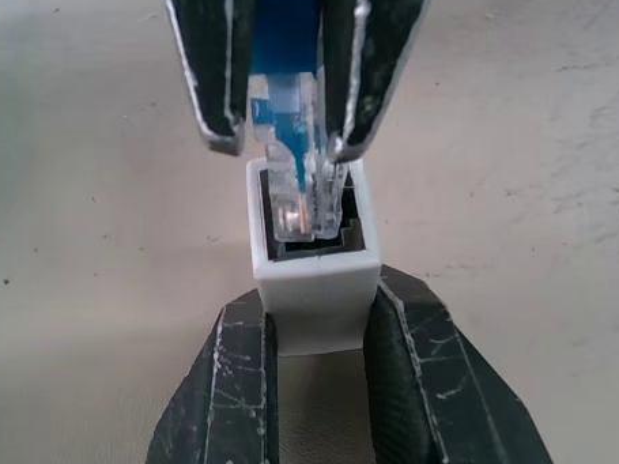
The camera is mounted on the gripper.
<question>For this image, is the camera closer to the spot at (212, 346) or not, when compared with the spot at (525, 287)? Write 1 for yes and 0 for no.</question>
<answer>1</answer>
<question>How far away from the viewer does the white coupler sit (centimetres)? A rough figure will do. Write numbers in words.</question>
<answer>Eight centimetres</answer>
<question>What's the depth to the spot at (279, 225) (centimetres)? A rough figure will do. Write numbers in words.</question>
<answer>Eight centimetres</answer>
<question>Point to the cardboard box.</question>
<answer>Not visible</answer>
